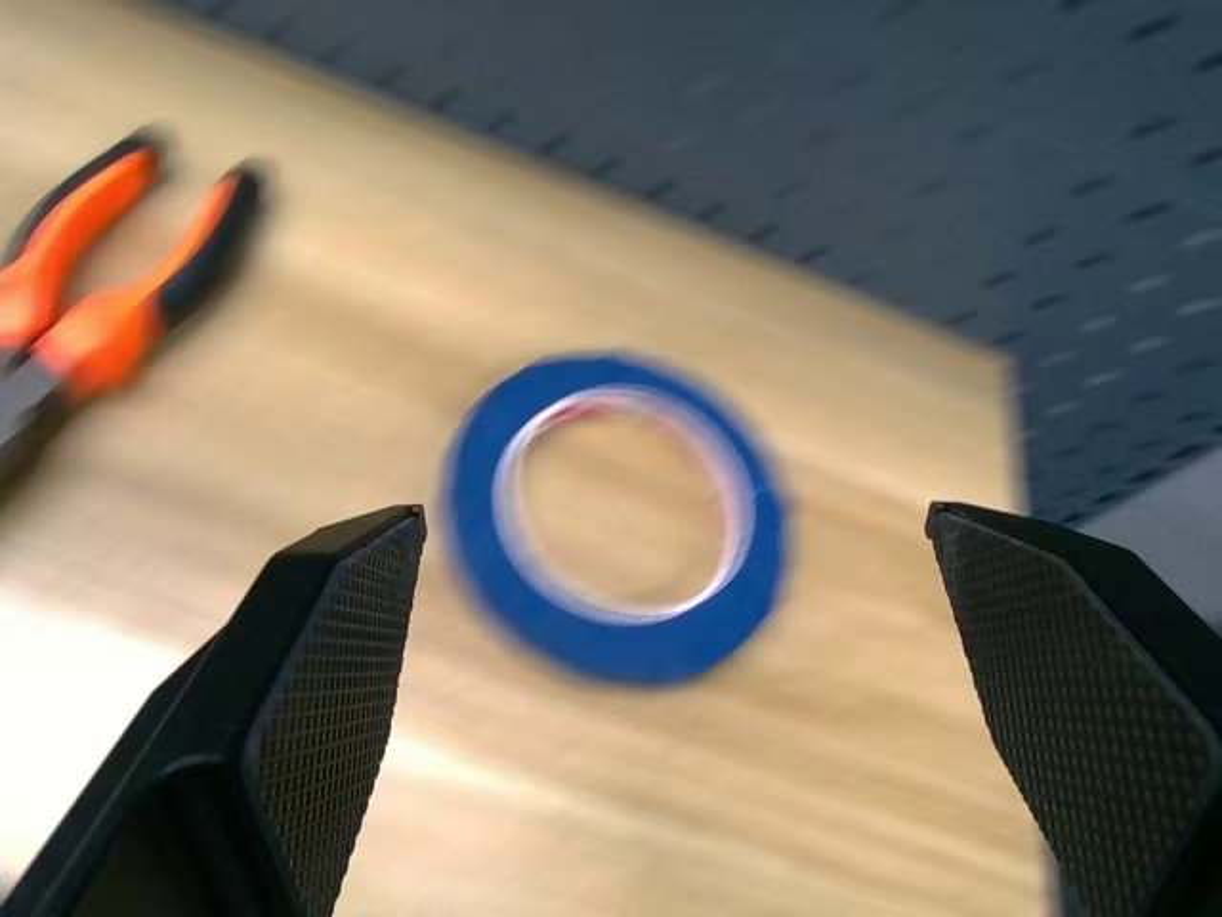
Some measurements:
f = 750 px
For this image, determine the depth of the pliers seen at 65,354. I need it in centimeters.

20.5 centimeters.

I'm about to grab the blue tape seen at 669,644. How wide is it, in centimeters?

11.7 centimeters.

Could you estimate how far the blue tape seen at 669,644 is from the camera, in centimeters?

23.0 centimeters.

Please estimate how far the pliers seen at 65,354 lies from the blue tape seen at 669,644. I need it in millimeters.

191 millimeters.

